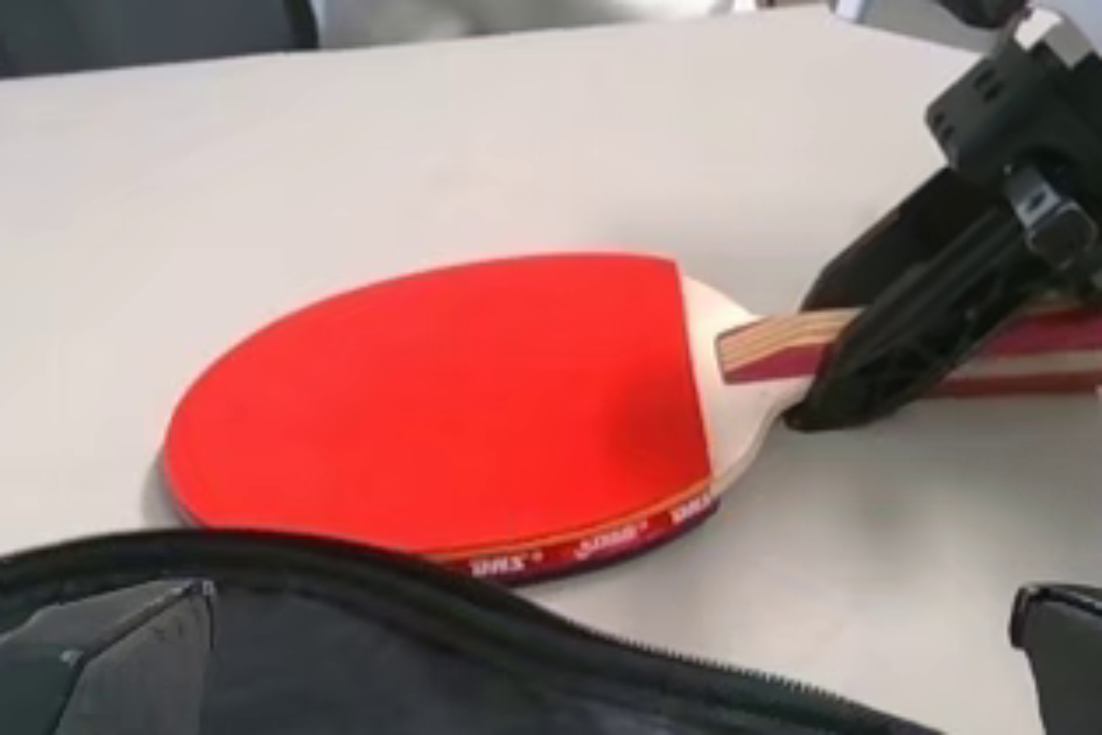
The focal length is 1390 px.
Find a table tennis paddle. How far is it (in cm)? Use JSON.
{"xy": [512, 418], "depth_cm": 37.3}
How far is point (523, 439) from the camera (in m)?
0.364
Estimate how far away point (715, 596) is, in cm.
31.6
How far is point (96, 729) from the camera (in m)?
0.076
